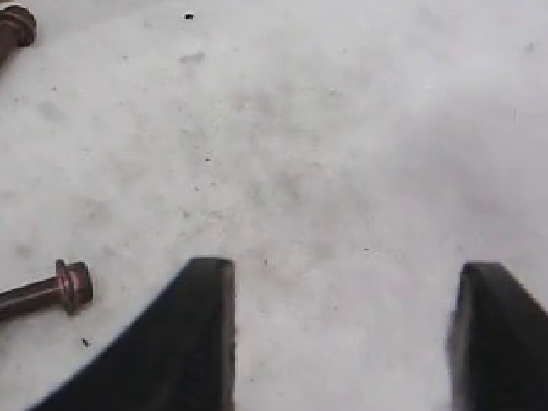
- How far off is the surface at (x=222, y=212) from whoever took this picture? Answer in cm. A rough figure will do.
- Around 36 centimeters
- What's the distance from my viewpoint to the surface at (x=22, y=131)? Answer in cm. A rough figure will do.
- Around 36 centimeters
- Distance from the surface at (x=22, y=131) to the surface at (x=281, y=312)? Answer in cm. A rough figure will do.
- Around 13 centimeters
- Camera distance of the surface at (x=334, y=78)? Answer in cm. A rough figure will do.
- Around 42 centimeters
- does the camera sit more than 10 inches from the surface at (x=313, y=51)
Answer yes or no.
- Yes
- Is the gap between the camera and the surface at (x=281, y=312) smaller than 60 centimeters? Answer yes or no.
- Yes
